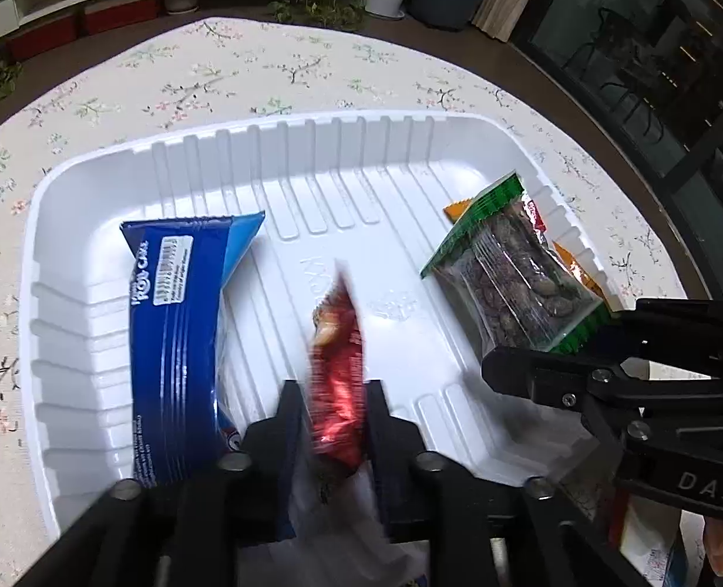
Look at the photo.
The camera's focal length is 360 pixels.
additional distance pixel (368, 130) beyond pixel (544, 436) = 0.042 m
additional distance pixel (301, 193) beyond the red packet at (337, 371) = 0.077 m
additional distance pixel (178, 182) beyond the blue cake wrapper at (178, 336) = 0.057 m
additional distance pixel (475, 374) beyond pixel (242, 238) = 0.034 m
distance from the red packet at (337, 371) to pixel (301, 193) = 0.113 m
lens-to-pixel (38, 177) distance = 0.150 m
